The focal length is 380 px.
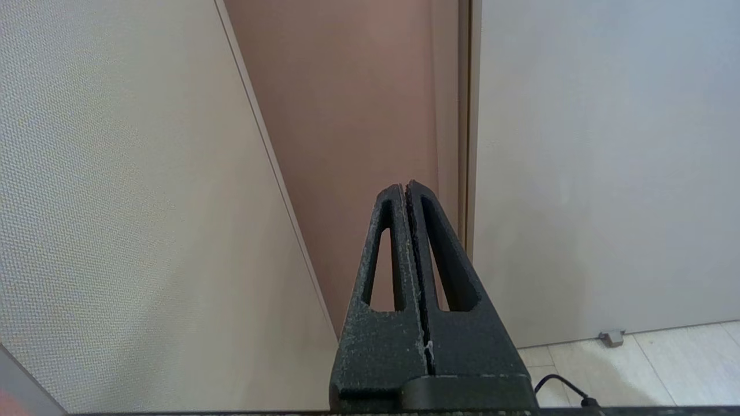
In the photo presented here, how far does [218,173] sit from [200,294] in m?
0.12

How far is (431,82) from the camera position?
569mm

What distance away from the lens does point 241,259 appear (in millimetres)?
399

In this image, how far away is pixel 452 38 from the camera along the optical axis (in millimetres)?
513

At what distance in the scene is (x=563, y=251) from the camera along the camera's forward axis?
645mm

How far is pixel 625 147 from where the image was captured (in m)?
0.53

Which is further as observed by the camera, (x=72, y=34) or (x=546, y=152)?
(x=546, y=152)

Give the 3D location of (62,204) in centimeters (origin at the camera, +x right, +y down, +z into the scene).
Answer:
(-16.5, -0.5, 19.7)

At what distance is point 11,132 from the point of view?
176mm

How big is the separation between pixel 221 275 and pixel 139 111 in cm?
16.1

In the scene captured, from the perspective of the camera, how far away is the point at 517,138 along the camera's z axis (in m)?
0.52

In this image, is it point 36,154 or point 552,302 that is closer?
point 36,154

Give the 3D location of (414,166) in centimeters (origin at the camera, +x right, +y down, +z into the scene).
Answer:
(7.5, -8.2, 65.4)

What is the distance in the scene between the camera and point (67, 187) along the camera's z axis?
0.20 m

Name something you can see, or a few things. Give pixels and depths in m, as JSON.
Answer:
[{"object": "door stop", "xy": [610, 336], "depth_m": 0.786}]

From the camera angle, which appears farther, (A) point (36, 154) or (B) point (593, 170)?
(B) point (593, 170)

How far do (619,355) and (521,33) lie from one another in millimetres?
707

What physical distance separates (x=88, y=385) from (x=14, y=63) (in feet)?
0.55
